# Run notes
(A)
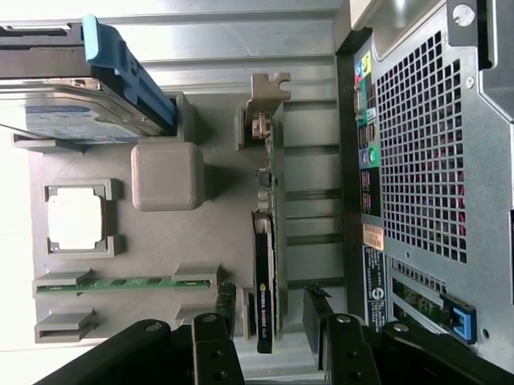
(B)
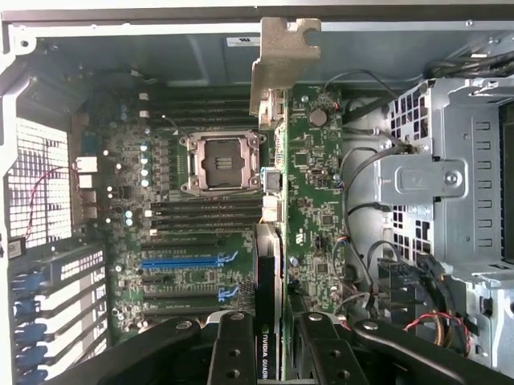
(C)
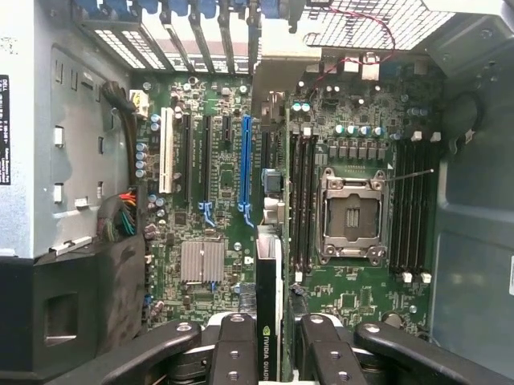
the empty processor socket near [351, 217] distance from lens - 33.6 cm.
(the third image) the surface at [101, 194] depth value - 27.5 cm.
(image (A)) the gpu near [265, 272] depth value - 19.9 cm.
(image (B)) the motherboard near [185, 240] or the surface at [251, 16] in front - The surface at [251, 16].
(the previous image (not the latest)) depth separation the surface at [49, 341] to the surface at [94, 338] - 7.3 cm.
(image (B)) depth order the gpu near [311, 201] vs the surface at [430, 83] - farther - The gpu near [311, 201].
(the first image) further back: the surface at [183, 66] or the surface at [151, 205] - The surface at [183, 66].
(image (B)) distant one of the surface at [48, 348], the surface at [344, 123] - The surface at [344, 123].
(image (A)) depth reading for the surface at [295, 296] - 28.4 cm.
